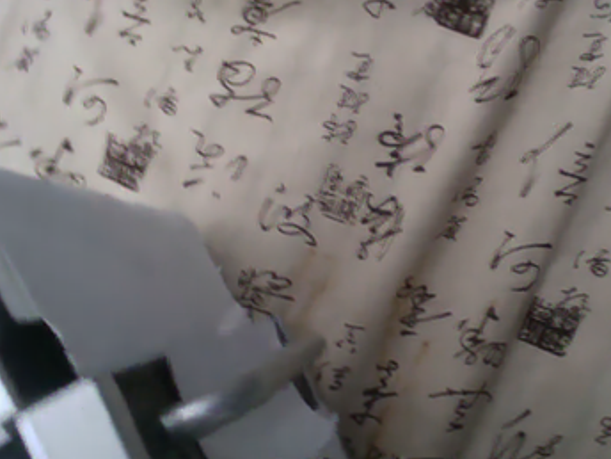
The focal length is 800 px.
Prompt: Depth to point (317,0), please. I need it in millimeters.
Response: 499 mm

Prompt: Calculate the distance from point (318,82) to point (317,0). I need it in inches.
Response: 1.9 in

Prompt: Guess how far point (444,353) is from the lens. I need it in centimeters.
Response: 47.8 cm

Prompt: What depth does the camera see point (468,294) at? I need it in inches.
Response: 18.8 in

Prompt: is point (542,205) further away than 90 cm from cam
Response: No

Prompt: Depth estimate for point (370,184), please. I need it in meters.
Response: 0.493 m

